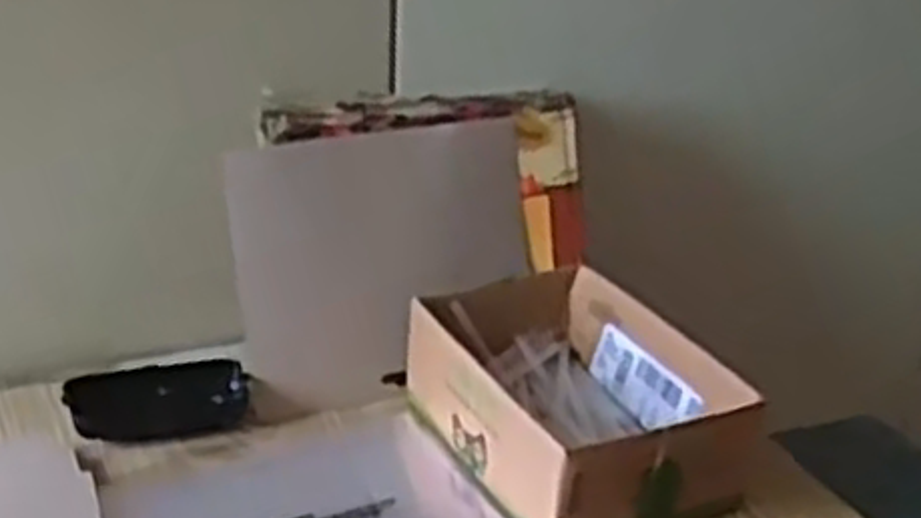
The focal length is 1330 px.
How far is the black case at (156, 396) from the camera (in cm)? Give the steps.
Edges: (68, 411), (251, 393)
Physical span ≈ 11.2 cm
Span in pixels = sqrt((251 - 68)^2 + (411 - 393)^2) = 184 px
Depth = focal length * physical span / span in pixels = 1330 * 11.2 / 184 = 81.0 cm
